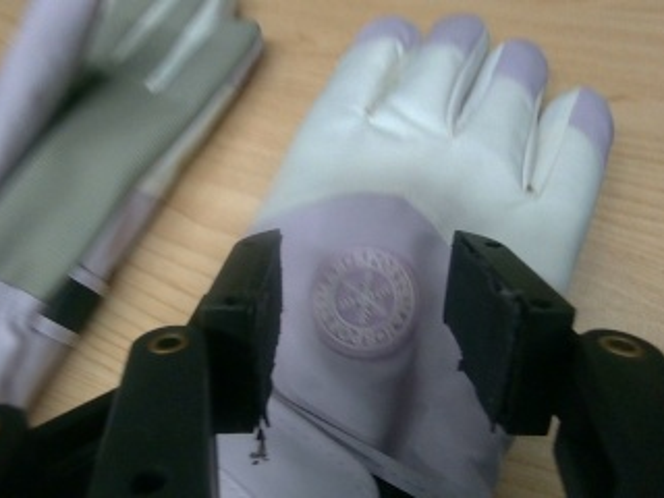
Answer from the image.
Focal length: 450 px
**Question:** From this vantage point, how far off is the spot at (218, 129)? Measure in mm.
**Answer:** Depth: 211 mm.

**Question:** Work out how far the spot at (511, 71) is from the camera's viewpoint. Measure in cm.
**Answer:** The depth is 17.8 cm.

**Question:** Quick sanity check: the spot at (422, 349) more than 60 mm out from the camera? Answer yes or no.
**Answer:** yes

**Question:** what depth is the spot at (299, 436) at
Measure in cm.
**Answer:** I'd estimate 12.5 cm.

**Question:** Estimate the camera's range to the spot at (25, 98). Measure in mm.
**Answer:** The camera is 165 mm from the spot at (25, 98).

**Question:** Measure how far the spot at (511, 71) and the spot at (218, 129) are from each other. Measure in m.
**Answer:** Around 0.129 m, point to point.

